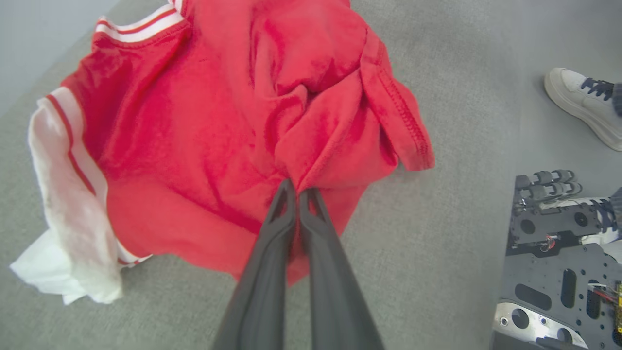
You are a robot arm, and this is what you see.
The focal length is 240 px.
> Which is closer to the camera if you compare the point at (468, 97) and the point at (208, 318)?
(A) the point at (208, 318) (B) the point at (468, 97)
(A)
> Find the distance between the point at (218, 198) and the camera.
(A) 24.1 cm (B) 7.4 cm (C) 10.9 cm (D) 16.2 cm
(D)
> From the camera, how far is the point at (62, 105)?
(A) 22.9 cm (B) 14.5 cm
(B)
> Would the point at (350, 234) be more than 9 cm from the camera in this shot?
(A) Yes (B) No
(A)
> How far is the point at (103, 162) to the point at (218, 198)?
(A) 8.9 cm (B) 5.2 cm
(A)
